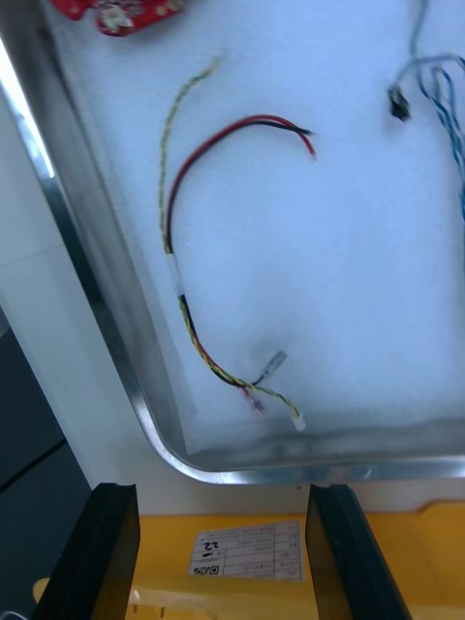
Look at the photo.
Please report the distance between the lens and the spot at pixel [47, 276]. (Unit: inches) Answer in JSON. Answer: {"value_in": 9.6}
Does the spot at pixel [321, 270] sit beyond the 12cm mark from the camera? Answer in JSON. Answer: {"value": true}
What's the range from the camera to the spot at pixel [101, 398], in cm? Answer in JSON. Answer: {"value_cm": 26.7}
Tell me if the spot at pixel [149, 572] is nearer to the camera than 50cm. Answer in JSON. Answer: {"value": true}
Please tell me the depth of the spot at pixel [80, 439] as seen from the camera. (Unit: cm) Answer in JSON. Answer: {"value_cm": 28.8}
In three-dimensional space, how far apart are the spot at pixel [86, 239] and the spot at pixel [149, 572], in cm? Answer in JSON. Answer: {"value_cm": 21.1}
